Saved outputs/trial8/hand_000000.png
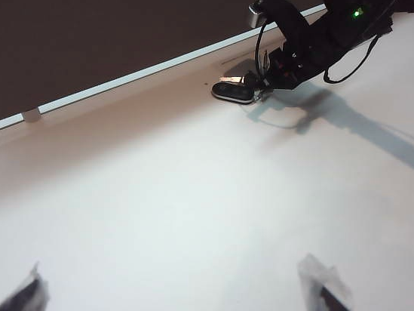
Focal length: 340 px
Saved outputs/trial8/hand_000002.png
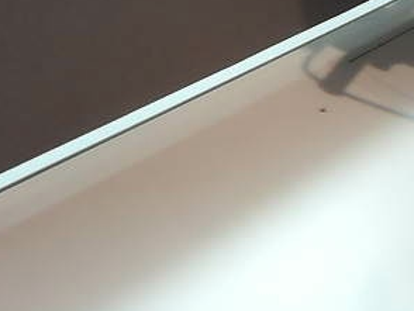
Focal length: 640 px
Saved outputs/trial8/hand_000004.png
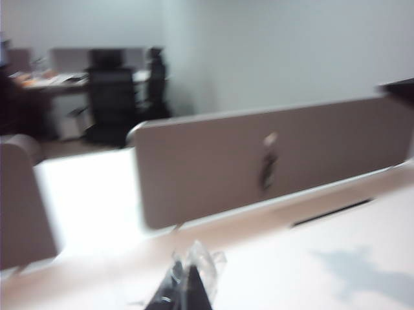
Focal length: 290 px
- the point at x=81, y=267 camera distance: 74 cm
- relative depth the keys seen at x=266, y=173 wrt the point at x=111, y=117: -215 cm
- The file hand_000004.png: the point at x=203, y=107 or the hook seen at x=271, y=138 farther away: The point at x=203, y=107
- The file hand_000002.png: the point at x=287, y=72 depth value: 52 cm
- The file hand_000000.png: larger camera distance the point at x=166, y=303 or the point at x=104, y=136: The point at x=104, y=136
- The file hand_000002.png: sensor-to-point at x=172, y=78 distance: 46 cm
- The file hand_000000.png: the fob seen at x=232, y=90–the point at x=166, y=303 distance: 34 cm
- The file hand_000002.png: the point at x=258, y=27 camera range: 48 cm
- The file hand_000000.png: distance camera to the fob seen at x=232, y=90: 54 cm
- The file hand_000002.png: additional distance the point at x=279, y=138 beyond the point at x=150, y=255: 6 cm
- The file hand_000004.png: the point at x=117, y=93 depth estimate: 300 cm
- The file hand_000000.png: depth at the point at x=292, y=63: 47 cm
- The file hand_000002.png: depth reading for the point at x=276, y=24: 49 cm
